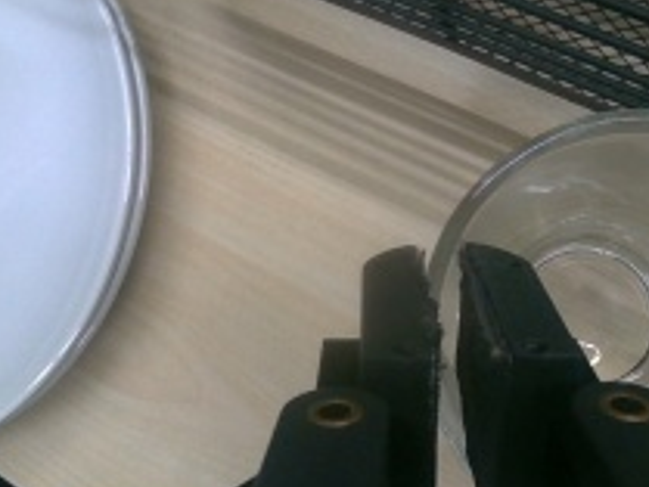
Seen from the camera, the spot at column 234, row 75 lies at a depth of 23 cm.
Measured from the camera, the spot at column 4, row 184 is 25 cm away.
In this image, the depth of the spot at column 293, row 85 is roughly 22 cm.
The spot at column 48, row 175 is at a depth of 24 cm.
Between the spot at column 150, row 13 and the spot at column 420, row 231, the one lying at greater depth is the spot at column 150, row 13.
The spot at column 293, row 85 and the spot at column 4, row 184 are 11 cm apart.
